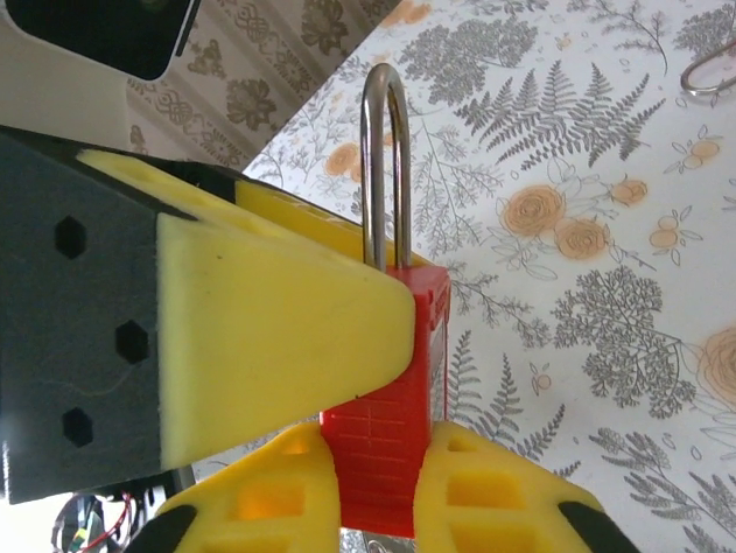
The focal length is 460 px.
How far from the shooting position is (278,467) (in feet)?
0.244

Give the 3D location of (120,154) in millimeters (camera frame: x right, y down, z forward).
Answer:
(-49, -24, 90)

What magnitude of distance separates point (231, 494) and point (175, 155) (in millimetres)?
607

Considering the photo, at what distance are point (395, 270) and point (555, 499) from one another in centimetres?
5.4

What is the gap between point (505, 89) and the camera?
0.372 metres

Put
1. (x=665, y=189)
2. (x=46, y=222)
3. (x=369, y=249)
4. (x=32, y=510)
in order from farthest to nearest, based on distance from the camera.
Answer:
1. (x=32, y=510)
2. (x=665, y=189)
3. (x=369, y=249)
4. (x=46, y=222)

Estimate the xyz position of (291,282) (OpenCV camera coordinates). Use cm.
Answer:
(-1.1, 0.1, 6.4)

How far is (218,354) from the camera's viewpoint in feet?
0.198

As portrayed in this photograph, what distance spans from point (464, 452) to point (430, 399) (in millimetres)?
11

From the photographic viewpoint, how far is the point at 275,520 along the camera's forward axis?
6.1 cm

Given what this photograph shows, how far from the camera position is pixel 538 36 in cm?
38.0

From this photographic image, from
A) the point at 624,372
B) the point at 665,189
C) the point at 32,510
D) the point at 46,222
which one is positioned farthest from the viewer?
the point at 32,510

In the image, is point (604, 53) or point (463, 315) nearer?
point (463, 315)

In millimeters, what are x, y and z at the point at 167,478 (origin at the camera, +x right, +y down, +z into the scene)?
(-161, 163, 364)

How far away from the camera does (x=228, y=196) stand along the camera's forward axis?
0.124 meters

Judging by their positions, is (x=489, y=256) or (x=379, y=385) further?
(x=489, y=256)

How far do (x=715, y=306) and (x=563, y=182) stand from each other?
11.8 cm

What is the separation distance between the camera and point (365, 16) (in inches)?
24.32

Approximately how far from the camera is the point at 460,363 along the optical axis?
27.9 centimetres

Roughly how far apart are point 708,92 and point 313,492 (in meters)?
0.328

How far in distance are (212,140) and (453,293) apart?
44.5cm

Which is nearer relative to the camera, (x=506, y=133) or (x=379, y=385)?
(x=379, y=385)

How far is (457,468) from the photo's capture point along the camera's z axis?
7.2cm
